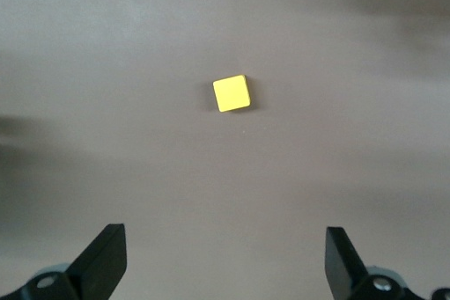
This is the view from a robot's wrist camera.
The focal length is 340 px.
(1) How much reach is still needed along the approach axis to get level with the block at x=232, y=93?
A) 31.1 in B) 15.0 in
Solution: B
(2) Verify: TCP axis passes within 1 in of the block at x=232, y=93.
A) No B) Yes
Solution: A
